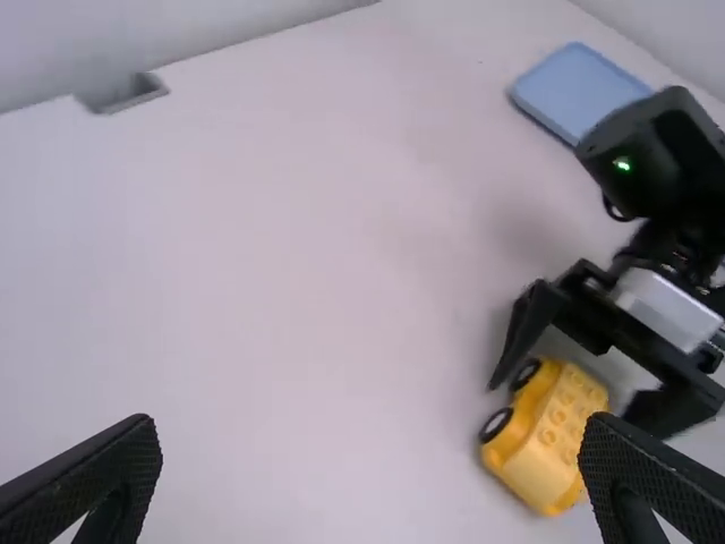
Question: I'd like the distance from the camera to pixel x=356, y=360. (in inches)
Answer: 11.3 in.

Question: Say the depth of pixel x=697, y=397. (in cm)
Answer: 25.4 cm.

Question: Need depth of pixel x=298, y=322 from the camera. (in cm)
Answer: 28.8 cm.

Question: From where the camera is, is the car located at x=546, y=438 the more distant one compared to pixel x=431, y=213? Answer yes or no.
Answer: No.

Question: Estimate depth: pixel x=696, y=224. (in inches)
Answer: 10.5 in.

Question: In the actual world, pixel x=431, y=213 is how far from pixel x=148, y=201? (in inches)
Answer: 8.6 in.

